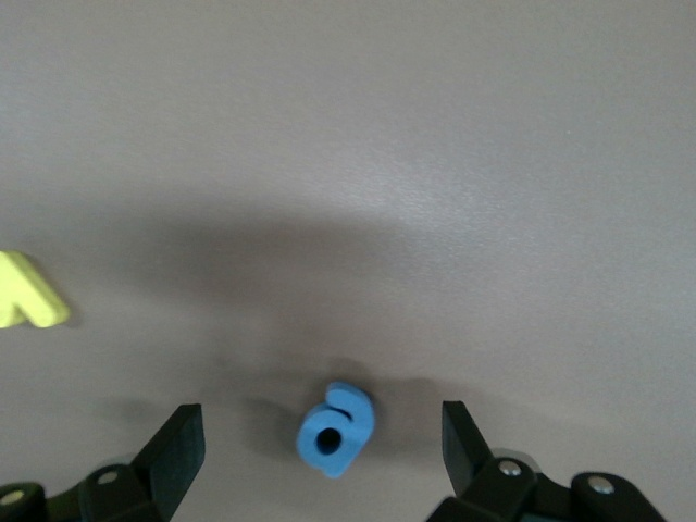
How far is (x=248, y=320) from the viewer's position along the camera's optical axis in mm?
162

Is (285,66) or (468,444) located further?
(285,66)

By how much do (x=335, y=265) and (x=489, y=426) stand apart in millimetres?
90

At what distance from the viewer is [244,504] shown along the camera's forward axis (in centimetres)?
16.8

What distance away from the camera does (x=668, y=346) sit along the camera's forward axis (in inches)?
6.65

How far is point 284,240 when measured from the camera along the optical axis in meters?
0.160

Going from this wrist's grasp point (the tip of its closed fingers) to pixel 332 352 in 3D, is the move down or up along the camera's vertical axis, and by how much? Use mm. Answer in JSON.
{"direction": "up", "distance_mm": 25}

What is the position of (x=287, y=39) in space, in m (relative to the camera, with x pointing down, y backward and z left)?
(-0.082, -0.154, 0.023)

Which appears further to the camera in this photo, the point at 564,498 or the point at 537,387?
the point at 537,387

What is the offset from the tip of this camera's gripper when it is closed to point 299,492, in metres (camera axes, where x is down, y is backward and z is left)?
(0.032, -0.004, 0.010)

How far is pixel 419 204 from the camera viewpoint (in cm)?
16.1

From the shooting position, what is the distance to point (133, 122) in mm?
155

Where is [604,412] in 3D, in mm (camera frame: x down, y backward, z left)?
(61, -170, -104)

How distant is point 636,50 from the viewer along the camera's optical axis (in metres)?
0.159

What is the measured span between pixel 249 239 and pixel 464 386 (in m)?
0.102

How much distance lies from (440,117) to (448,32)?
0.032 meters

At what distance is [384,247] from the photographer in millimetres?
162

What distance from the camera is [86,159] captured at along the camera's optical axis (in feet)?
0.509

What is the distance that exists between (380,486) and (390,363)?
5.1 cm

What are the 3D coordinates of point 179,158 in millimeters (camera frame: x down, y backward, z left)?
(-39, -156, 64)

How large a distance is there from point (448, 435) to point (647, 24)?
16.9 centimetres

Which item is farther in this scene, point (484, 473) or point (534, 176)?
point (534, 176)

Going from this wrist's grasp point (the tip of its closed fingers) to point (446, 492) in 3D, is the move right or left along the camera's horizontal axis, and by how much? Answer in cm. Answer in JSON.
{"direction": "right", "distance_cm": 5.0}

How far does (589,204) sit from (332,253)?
0.336ft

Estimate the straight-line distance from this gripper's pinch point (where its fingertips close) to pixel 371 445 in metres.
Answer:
0.024
